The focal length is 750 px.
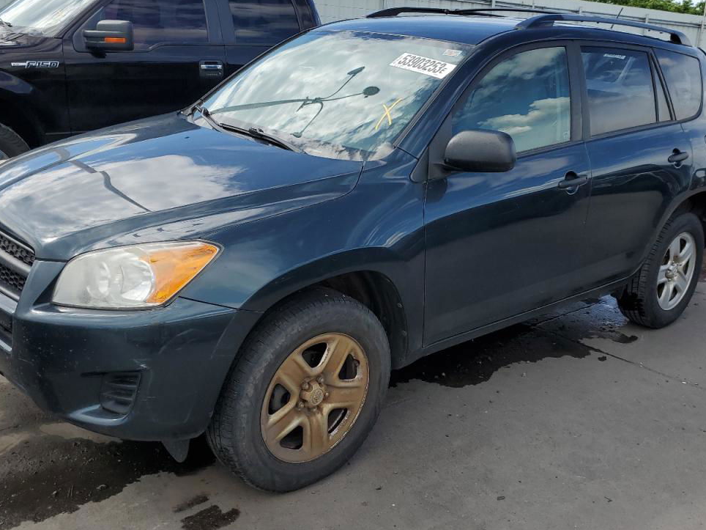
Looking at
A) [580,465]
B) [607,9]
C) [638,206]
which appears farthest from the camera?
[607,9]

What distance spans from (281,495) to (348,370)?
53 cm

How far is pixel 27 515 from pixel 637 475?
2.38 m

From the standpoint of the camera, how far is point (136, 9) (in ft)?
19.9

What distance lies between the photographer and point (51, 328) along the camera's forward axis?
2.40m

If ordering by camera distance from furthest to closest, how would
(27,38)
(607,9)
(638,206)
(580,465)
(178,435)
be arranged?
(607,9), (27,38), (638,206), (580,465), (178,435)

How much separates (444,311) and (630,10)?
28.1 m

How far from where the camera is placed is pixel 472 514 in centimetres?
284

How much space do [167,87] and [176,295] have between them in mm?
4181

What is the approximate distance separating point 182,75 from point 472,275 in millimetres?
3868

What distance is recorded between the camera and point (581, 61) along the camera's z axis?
381 cm

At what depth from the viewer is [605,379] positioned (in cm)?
408

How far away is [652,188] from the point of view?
165 inches

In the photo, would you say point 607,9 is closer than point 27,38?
No

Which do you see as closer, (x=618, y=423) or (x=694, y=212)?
(x=618, y=423)

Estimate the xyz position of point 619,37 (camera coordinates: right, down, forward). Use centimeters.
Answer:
(148, -126, 413)

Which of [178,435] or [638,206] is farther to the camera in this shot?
[638,206]

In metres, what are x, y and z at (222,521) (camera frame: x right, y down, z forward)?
(-0.47, 0.91, 2.73)

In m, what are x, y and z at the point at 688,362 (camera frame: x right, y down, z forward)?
(1.96, 0.57, 4.39)

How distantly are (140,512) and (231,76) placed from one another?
94.9 inches

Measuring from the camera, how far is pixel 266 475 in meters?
2.77

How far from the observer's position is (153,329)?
238cm

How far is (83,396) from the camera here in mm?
2470
